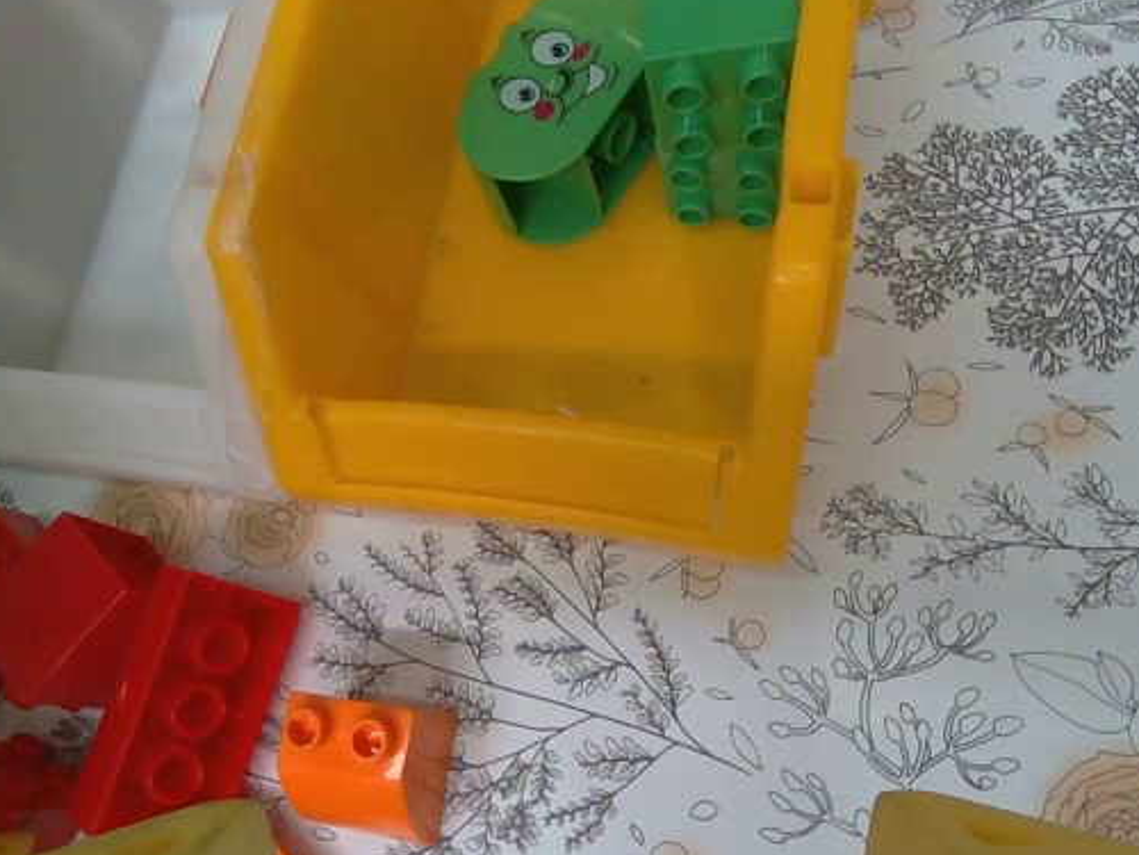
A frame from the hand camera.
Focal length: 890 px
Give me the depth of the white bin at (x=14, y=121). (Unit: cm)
25.5 centimeters

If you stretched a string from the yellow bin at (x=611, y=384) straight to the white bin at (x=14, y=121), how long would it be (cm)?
19.1 centimeters

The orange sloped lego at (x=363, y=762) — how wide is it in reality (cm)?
3.9 centimeters

